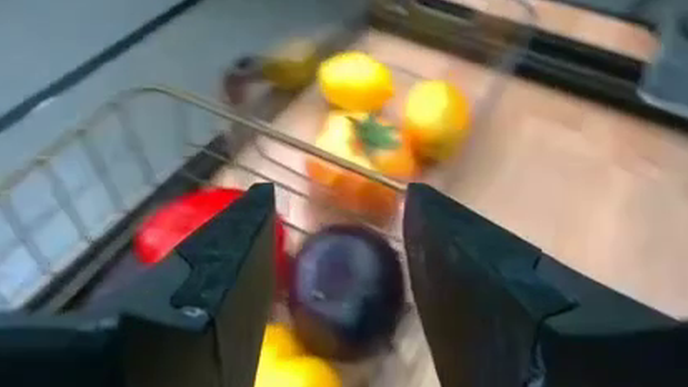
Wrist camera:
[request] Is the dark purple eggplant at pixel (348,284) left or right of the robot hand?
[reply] Right
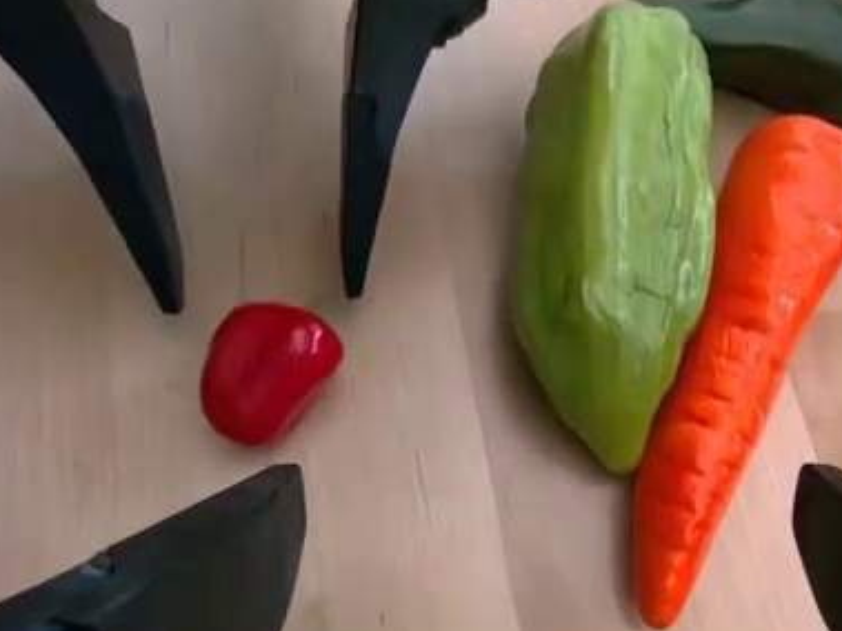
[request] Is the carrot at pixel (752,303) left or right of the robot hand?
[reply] Right
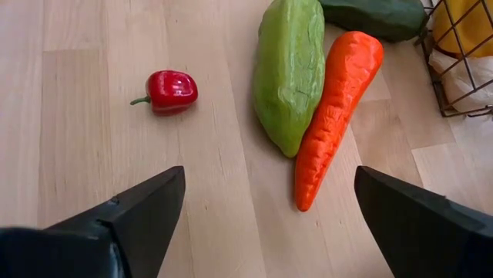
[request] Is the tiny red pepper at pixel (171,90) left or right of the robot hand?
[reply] Left
